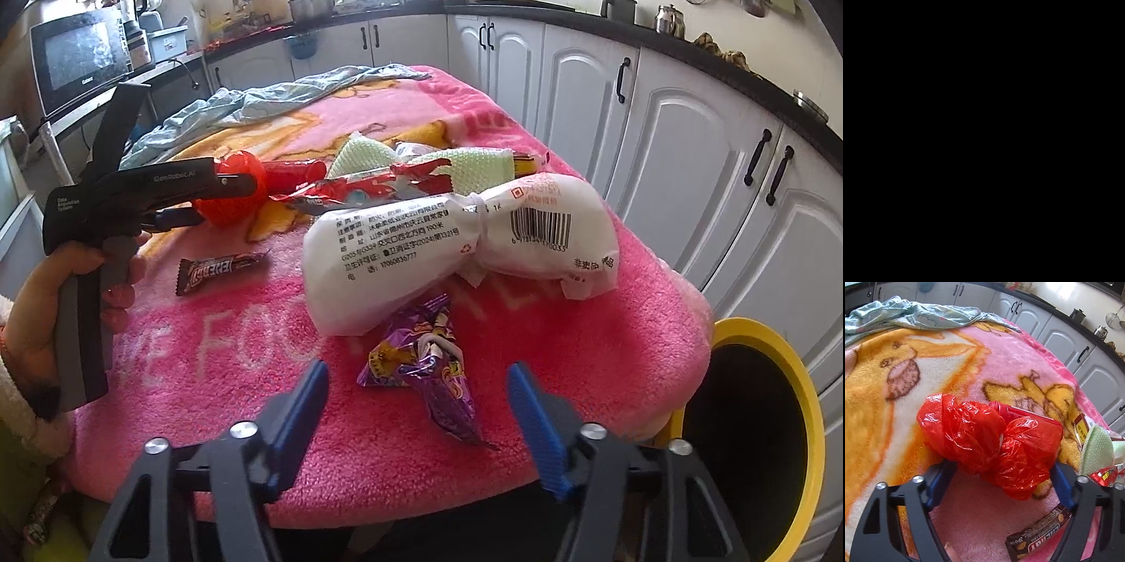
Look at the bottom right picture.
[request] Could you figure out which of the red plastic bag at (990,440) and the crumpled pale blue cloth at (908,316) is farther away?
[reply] the crumpled pale blue cloth
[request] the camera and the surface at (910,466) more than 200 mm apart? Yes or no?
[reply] no
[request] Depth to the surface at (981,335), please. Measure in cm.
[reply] 28.7 cm
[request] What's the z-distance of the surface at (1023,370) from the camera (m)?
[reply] 0.245 m
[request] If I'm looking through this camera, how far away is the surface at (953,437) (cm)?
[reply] 8.4 cm
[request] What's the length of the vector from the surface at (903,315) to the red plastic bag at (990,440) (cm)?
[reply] 37.6 cm
